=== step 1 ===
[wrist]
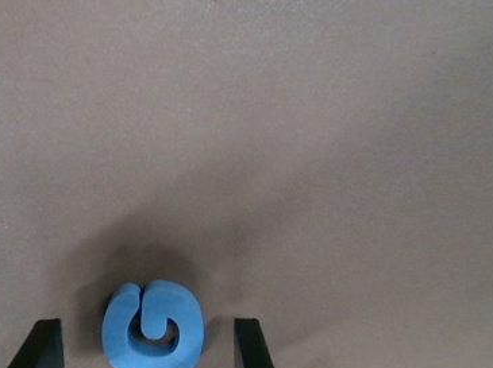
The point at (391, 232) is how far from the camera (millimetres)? Around 172 millimeters.
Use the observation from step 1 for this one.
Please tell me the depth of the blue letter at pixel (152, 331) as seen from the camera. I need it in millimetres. Around 162 millimeters.
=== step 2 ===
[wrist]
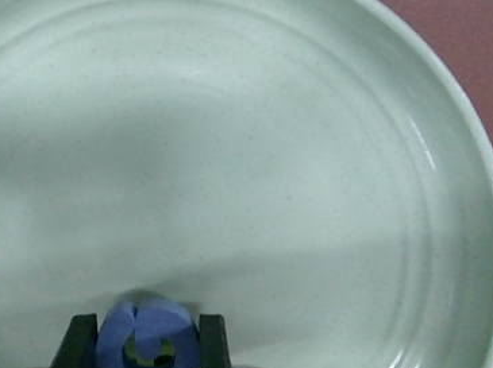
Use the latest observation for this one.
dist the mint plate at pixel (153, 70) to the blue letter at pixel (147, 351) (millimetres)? Around 81 millimeters.
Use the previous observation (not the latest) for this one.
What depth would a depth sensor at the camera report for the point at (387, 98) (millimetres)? Around 164 millimeters.
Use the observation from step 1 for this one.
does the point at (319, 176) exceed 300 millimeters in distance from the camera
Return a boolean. False
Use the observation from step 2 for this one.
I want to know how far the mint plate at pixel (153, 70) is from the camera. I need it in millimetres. Around 151 millimeters.
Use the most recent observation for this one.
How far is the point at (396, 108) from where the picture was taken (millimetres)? Around 154 millimeters.
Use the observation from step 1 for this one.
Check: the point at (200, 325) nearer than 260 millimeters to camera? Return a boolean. True
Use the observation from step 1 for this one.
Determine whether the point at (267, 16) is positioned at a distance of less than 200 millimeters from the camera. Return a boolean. True
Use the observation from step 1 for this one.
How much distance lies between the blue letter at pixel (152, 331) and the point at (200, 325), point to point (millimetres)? Around 15 millimeters.
